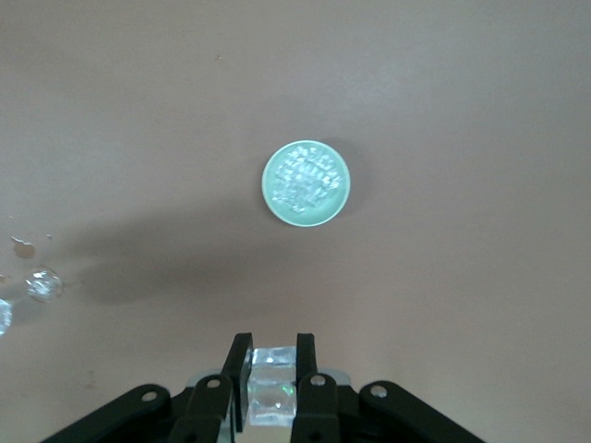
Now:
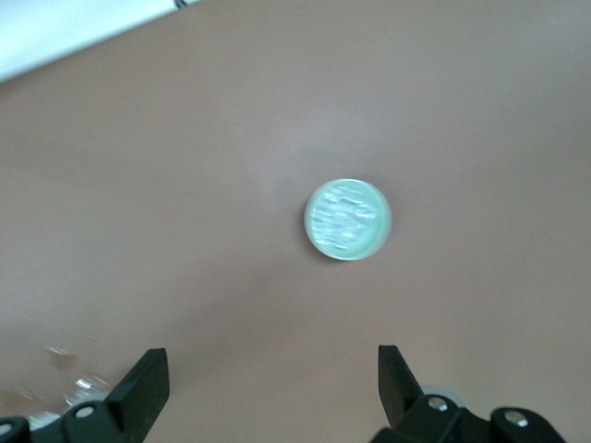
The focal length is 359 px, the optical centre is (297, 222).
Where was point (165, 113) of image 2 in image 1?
[144, 25]
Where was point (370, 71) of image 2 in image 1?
[378, 21]
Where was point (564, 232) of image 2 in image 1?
[547, 253]
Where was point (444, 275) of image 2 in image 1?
[401, 264]
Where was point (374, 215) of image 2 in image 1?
[337, 184]
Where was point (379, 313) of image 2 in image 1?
[323, 283]
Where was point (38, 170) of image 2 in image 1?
[11, 60]
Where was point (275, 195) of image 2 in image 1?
[243, 140]
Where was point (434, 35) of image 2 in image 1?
out of view
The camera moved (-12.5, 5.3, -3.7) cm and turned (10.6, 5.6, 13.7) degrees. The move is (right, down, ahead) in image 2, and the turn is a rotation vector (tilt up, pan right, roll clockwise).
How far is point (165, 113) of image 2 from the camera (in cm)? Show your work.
Same point in image 1: (144, 25)
Lens distortion: small
Without the rotation = (144, 25) rotated by (-10.6, -5.6, -13.7) degrees = (79, 140)
Disparity in x = 79 - 165 = -86 px
Pixels from centre = 79 - 297 = -218 px
Depth = (focal length × move right - pixels from centre × move ahead) / disparity = (359 × (-12.5) - (-218) × (-3.7)) / (-86) = (-4487.5 - 806.6) / (-86) = -5294.1 / (-86) = 61.6 cm
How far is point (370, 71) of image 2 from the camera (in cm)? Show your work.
Same point in image 1: (378, 21)
Lens distortion: small
Without the rotation = (378, 21) rotated by (-10.6, -5.6, -13.7) degrees = (299, 94)
Disparity in x = 299 - 370 = -71 px
Pixels from centre = 299 - 297 = 2 px
Depth = (focal length × move right - pixels from centre × move ahead) / disparity = (359 × (-12.5) - 2 × (-3.7)) / (-71) = (-4487.5 - (-7.4)) / (-71) = -4480.1 / (-71) = 63.1 cm
